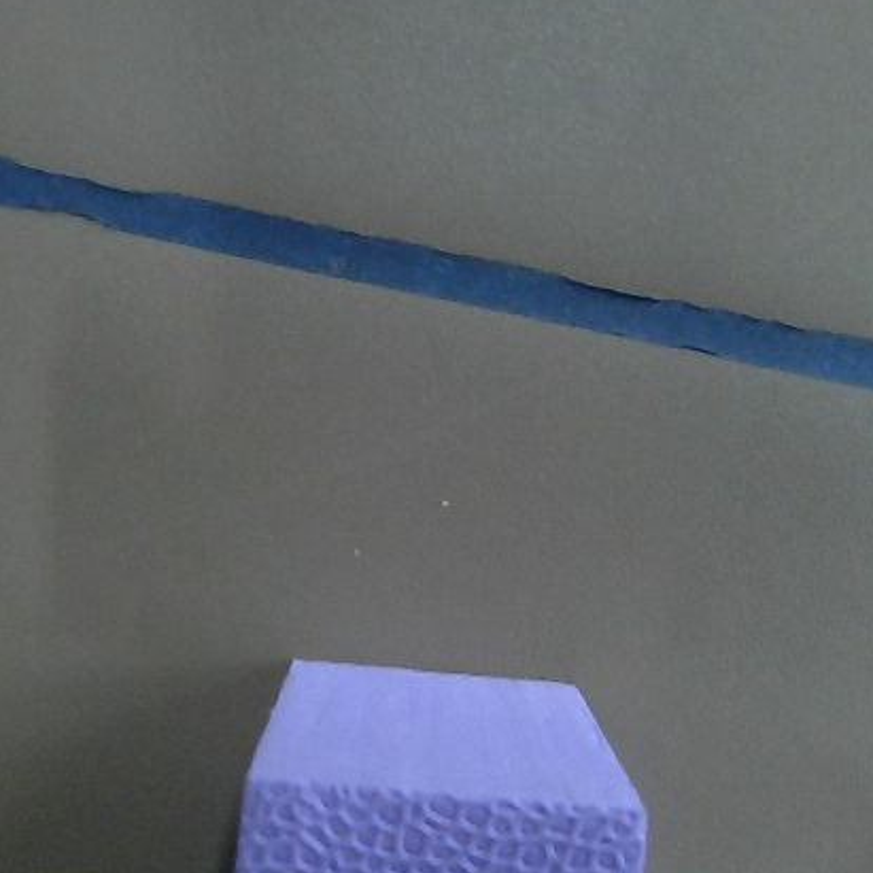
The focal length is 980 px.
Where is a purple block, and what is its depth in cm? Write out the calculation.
Pixel: (417, 797)
Opposite edges: (245, 791), (643, 818)
Size in pixels = √((643 − 245)² + (818 − 791)²) = 399 px
Actual size ≈ 5.9 cm
Depth = focal length × actual size ÷ size in pixels = 980 × 5.9 ÷ 399 = 14.5 cm
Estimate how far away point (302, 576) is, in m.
0.205
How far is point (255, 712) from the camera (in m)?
0.205
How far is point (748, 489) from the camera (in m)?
0.206
